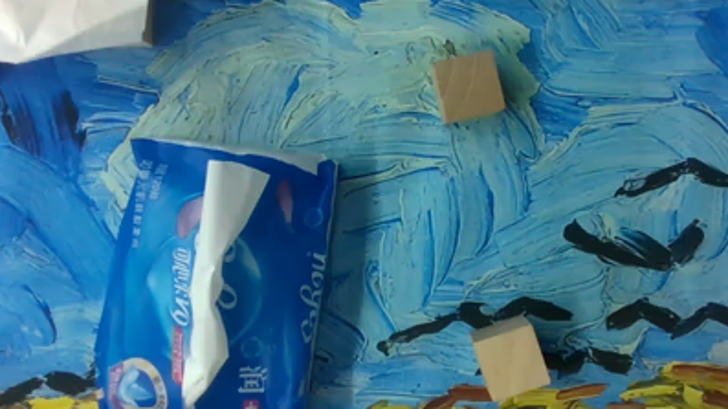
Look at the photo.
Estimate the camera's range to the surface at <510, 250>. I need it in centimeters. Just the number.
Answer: 41.4
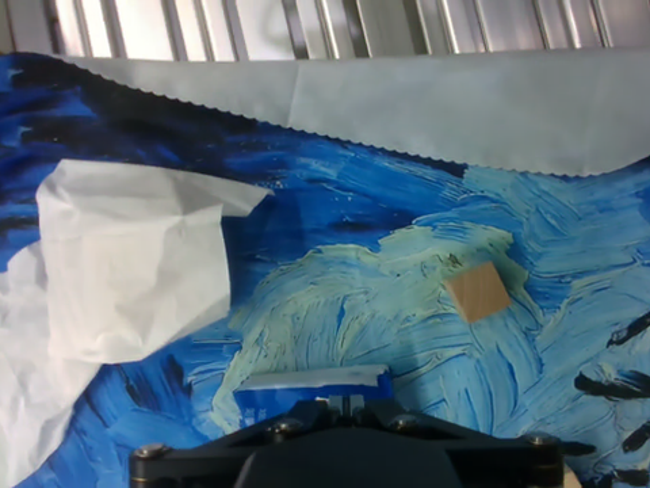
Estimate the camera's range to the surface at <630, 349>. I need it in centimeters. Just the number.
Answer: 38.4
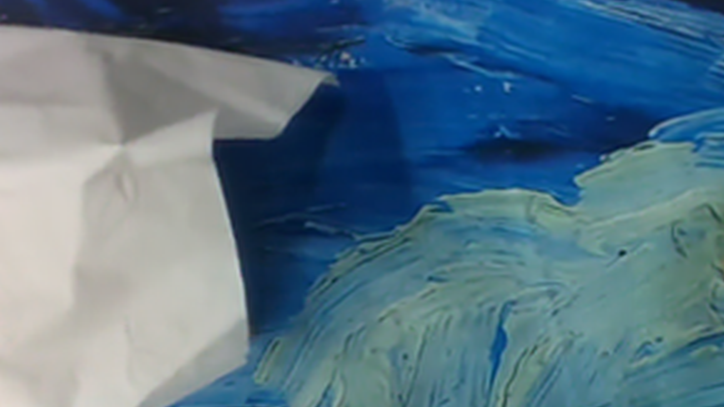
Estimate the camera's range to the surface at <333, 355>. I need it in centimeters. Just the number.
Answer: 33.4
